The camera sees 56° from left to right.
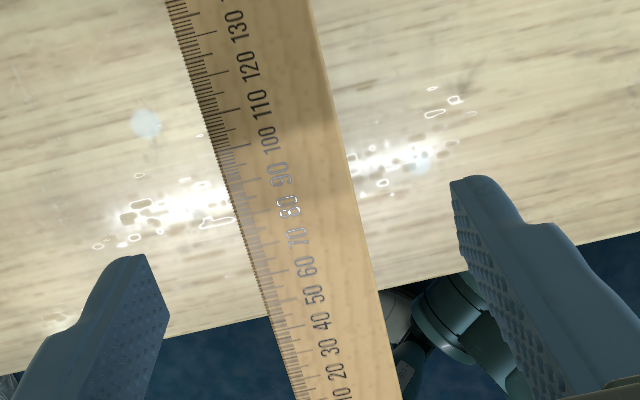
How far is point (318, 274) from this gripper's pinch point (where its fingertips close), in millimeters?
27

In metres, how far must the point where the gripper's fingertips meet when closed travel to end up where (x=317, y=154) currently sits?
0.03

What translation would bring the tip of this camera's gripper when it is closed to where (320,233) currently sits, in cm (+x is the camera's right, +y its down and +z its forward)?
(0.4, -0.3, 1.9)

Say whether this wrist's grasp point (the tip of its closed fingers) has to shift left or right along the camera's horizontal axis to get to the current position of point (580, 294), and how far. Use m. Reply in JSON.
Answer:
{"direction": "right", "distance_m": 0.045}

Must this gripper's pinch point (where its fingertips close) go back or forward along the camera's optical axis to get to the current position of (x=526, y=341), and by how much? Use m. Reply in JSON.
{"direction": "back", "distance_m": 0.054}

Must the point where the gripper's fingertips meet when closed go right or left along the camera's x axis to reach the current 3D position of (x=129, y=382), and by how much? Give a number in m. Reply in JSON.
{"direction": "left", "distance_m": 0.035}

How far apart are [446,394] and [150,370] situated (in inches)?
52.58

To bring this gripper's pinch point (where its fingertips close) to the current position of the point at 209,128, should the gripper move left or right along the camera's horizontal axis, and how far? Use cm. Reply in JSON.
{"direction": "left", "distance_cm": 2.5}

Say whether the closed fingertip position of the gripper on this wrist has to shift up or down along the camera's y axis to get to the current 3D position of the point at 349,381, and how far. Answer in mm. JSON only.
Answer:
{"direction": "down", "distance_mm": 46}

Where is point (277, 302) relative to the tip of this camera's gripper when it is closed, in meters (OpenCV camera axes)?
(-0.009, 0.018, 0.028)

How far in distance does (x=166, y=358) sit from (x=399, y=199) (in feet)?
3.72

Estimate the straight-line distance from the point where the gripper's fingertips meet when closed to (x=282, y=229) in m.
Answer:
0.02

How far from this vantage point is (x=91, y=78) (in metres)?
0.25

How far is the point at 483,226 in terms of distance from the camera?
122 mm

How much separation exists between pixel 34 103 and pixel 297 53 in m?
0.15

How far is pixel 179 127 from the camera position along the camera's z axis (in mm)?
260

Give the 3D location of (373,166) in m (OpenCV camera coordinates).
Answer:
(0.024, -0.015, 0.271)

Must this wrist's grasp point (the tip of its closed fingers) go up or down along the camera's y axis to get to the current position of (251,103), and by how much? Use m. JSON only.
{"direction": "up", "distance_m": 0.038}

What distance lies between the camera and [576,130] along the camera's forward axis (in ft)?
0.88

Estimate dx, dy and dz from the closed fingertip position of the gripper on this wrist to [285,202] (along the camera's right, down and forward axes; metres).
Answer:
(-0.005, -0.012, 0.015)
